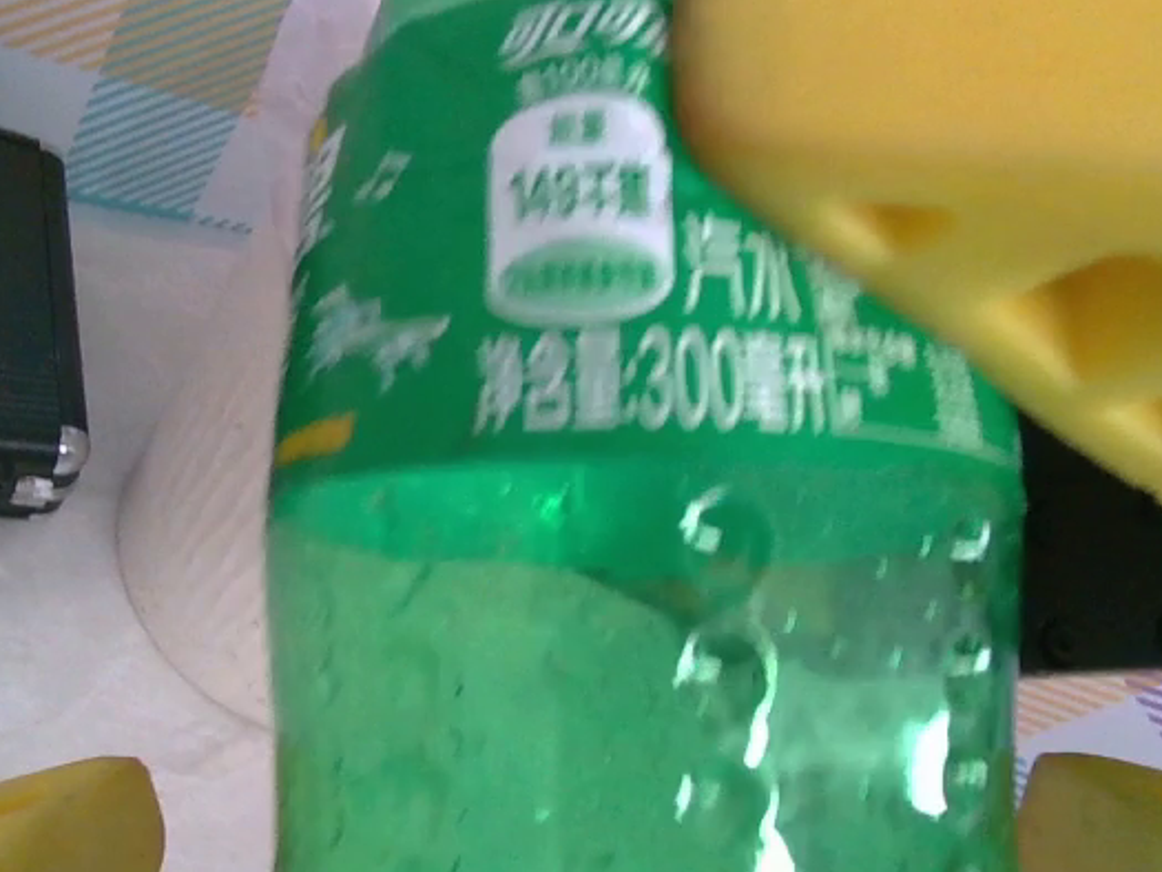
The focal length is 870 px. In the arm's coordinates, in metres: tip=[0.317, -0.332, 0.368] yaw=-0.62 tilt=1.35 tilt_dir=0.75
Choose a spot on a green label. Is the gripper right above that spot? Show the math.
Green label: pixel (638, 319)
Going straight down, the gripper lands at: (587, 805)
Error right in the image: about -0.036 m (measured parallel to the ground, though from here the point appears right of the landing spot)
Error up in the image: about 0.001 m
Image right, in the arm's axes = (cos(yaw), sin(yaw)) = (cos(-0.62), sin(-0.62)) = (0.814, -0.581)
Image up, in the arm's axes = (-sin(yaw), cos(yaw)) = (0.581, 0.814)
Move = error right * image right + error up * image up = -0.036 * (0.814, -0.581) + 0.001 * (0.581, 0.814) = (-0.029, 0.022) m
Target = tip + move = (0.317, -0.332) + (-0.029, 0.022) = (0.288, -0.310) m
Length of the move = sqrt((-0.029)^2 + 0.022^2) = 0.036 m
Lined up (within 0.02 m)? 0.036 >= 0.02, so no
